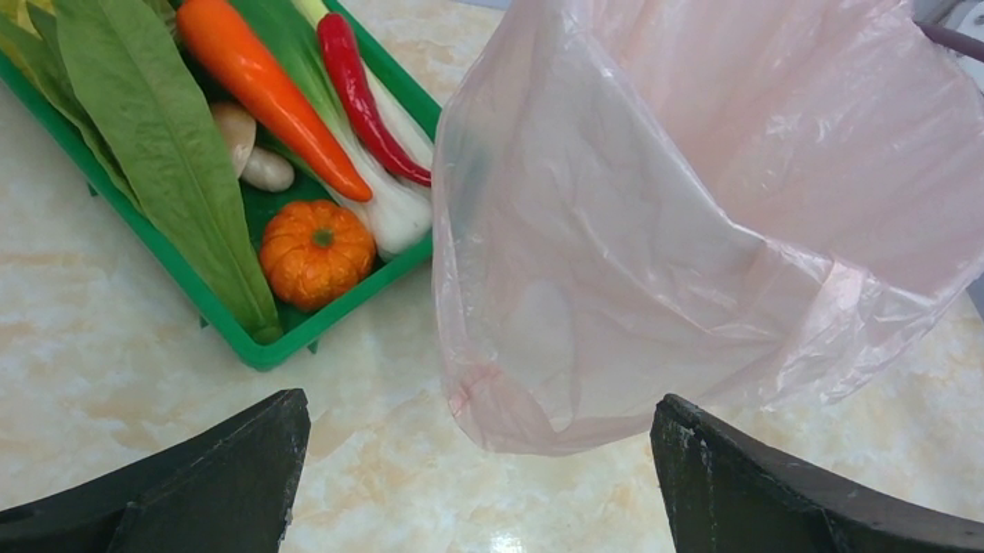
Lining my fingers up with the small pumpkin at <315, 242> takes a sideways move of 10.7 centimeters to the left.
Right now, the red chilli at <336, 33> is 38.1 centimeters from the gripper tips.
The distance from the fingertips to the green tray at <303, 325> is 24.4 centimeters.
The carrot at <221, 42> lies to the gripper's left.
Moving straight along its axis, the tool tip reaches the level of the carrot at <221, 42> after 31.4 centimeters.
